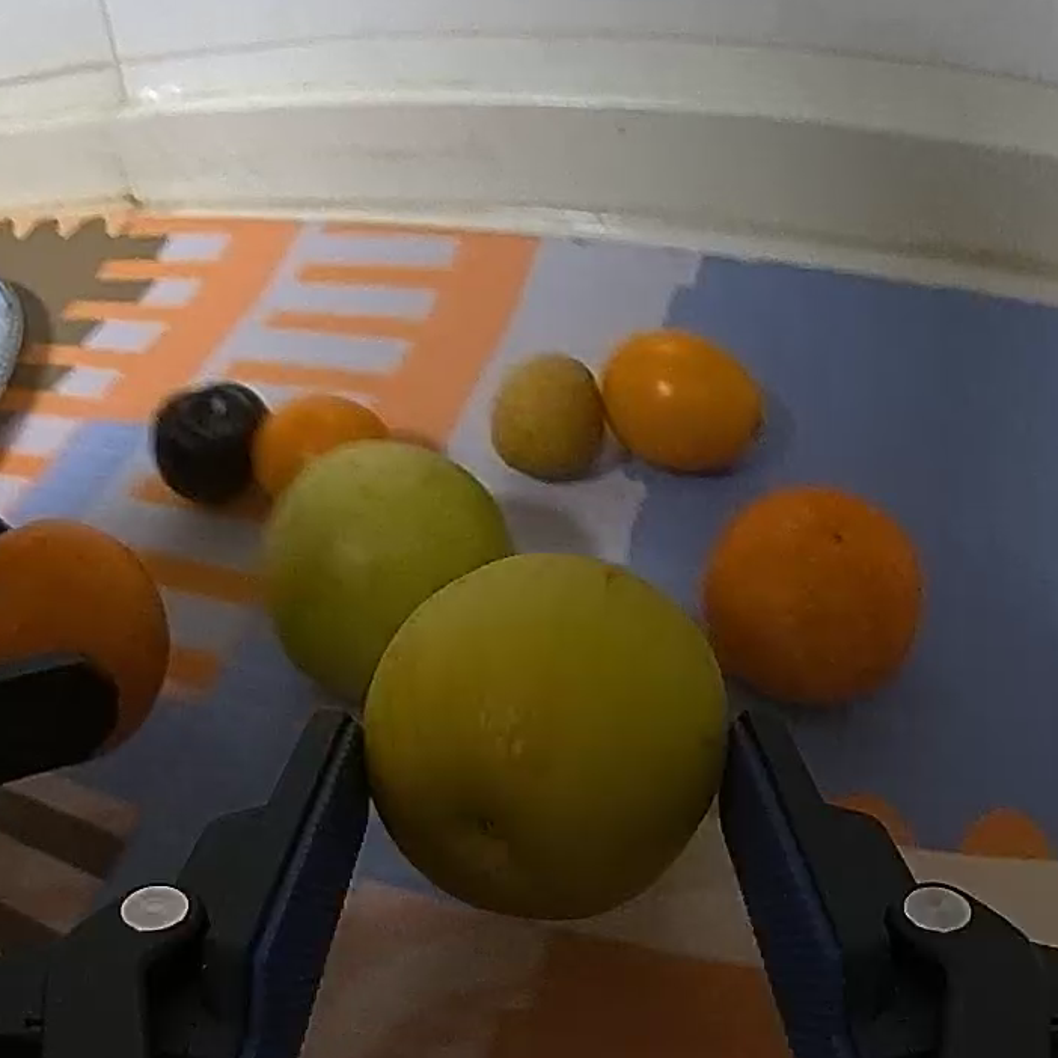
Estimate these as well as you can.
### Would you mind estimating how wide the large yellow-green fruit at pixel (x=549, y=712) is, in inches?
1.7

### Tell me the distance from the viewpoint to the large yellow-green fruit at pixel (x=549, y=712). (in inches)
4.0

